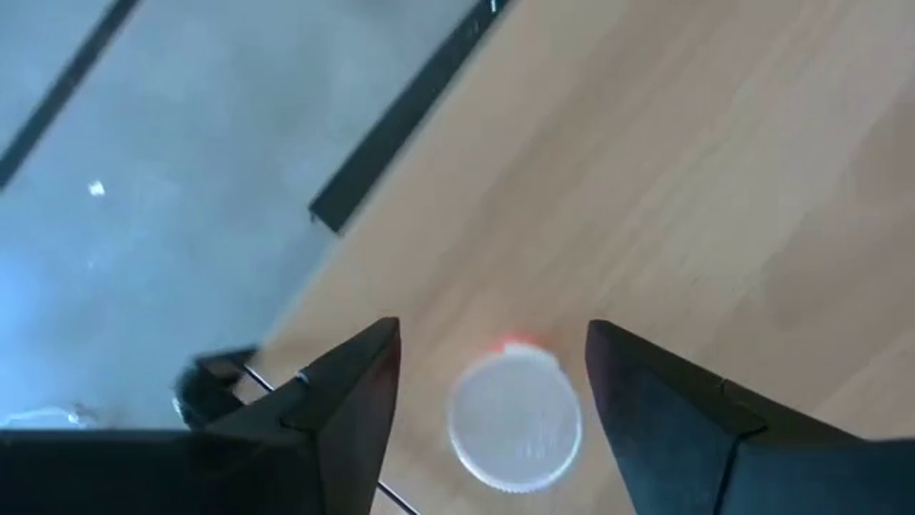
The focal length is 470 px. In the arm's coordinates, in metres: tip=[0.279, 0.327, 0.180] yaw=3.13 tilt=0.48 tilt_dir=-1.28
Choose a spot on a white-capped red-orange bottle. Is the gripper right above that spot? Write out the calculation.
White-capped red-orange bottle: pixel (516, 419)
Where the gripper would land: (503, 342)
Error right in the picture ≈ 0.004 m
Error up in the picture ≈ -0.014 m
Picture right, in the arm's axes = (cos(yaw), sin(yaw)) = (cos(3.13), sin(3.13)) = (-1.000, 0.012)
Picture up, in the arm's axes = (-sin(yaw), cos(yaw)) = (-0.012, -1.000)
Move = error right * picture right + error up * picture up = 0.004 * (-1.000, 0.012) + (-0.014) * (-0.012, -1.000) = (-0.004, 0.014) m
Goal = tip + move = (0.279, 0.327) + (-0.004, 0.014) = (0.275, 0.341) m
Length of the move = sqrt((-0.004)^2 + 0.014^2) = 0.015 m
Lined up (within 0.02 m)? 0.015 < 0.02, so yes
